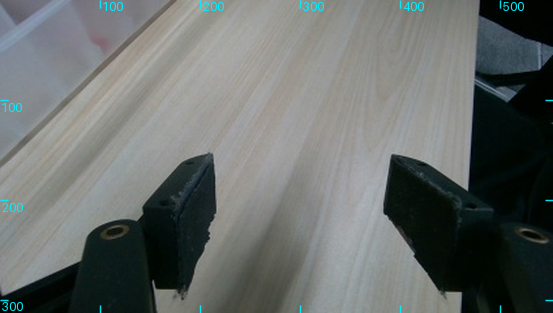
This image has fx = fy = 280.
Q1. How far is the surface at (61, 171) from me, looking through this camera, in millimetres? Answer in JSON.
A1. {"value_mm": 131}

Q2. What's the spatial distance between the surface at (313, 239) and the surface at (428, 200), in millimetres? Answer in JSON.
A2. {"value_mm": 77}

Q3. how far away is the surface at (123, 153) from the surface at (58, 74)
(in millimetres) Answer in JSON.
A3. {"value_mm": 43}

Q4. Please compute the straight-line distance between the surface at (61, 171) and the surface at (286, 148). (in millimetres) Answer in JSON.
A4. {"value_mm": 111}

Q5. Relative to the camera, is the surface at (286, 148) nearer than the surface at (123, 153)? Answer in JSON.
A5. {"value": false}

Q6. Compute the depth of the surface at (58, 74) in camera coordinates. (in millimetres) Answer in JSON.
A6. {"value_mm": 125}

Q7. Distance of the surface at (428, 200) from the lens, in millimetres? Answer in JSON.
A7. {"value_mm": 77}

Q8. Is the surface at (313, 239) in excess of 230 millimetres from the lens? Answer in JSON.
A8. {"value": false}

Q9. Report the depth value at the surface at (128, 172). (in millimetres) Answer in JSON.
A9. {"value_mm": 137}

